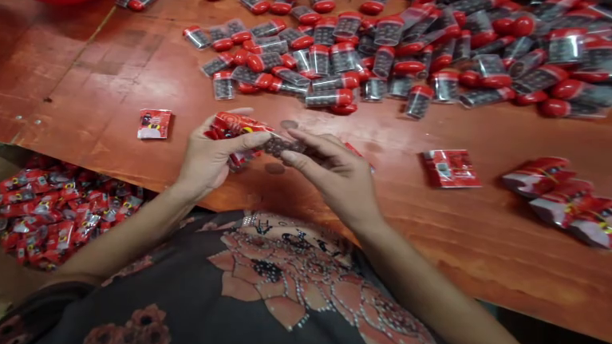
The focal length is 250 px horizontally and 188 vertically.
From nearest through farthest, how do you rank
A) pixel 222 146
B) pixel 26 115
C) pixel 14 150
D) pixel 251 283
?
pixel 251 283 < pixel 222 146 < pixel 26 115 < pixel 14 150

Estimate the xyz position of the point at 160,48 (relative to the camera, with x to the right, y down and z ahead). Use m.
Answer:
(-0.278, -0.324, 0.395)

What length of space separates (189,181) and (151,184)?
0.611 ft

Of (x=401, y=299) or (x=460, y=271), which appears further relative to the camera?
(x=460, y=271)

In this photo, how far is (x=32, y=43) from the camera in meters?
0.335

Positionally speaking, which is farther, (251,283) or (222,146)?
(222,146)

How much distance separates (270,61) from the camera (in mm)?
402

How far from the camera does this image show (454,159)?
46.1 cm

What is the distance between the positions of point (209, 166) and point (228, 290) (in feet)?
0.451

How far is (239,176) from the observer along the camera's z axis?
40.6cm

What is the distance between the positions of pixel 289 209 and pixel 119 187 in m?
0.407

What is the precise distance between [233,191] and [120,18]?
54.9 cm

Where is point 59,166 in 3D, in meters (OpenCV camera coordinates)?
(-0.607, 0.005, 0.488)

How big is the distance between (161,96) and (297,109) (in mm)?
253

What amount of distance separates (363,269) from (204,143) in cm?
26.2

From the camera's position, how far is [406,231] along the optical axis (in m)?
0.461

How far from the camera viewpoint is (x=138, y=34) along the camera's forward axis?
382 millimetres

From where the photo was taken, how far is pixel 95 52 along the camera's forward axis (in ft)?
1.197

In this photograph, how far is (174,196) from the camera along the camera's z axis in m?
0.258

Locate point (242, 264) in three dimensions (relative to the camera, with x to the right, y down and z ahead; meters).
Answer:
(-0.050, 0.093, 0.210)

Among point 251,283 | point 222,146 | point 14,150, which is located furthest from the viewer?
point 14,150

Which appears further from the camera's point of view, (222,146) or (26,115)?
(26,115)

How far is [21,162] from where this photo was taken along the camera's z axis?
48.9 centimetres
